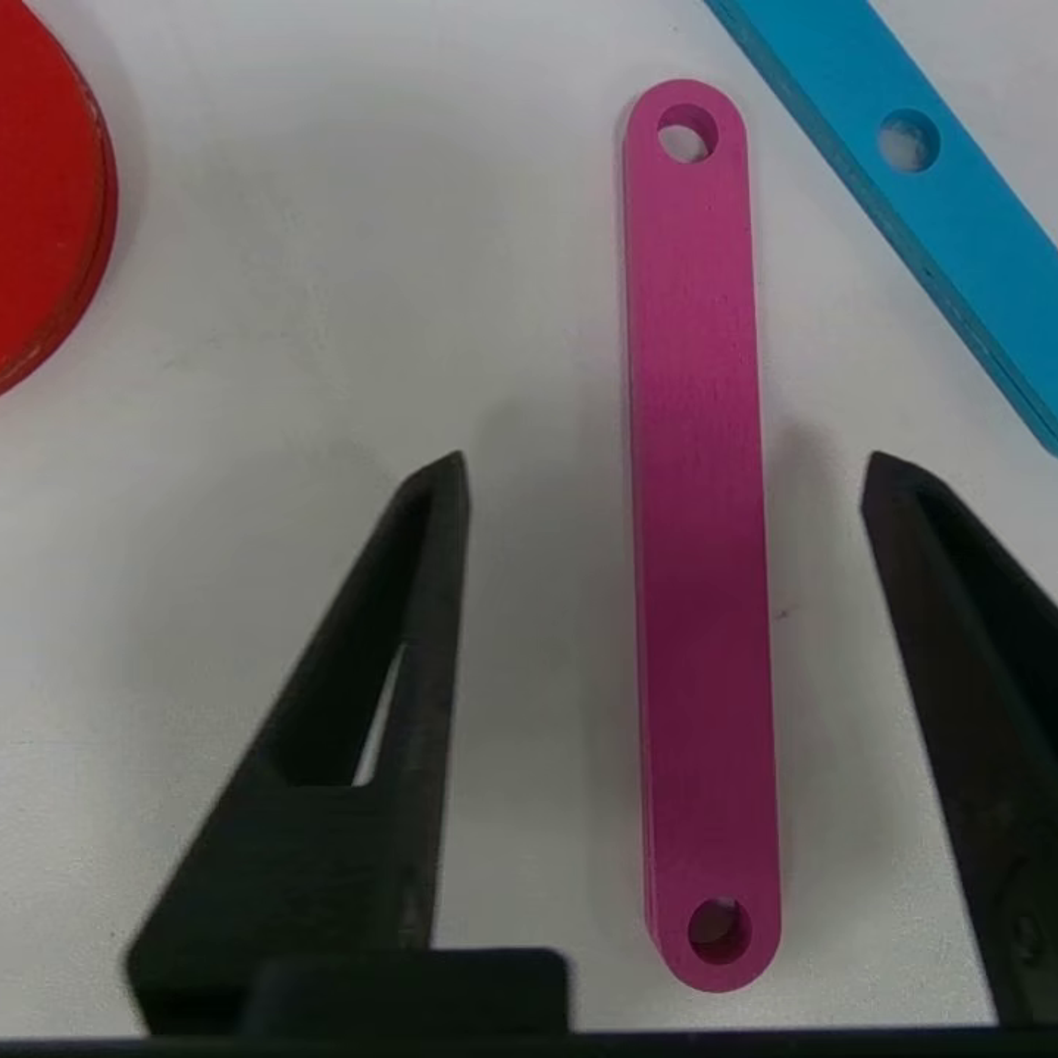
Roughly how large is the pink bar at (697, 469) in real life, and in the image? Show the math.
Physical size ≈ 12.7 cm
Endpoints: (683, 81), (716, 991)
Size in the image = √((716 - 683)² + (991 - 81)²) = 911 px
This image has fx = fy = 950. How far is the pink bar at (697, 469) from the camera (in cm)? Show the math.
Distance = focal length · physical size / size in the image = 950 · 12.7 / 911 = 13.2 cm
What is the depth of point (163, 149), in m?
0.133
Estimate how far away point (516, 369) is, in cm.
13.7
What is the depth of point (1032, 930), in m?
0.076
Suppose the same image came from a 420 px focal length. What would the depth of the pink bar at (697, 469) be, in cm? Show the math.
Distance = focal length · physical size / size in the image = 420 · 12.7 / 911 = 5.9 cm
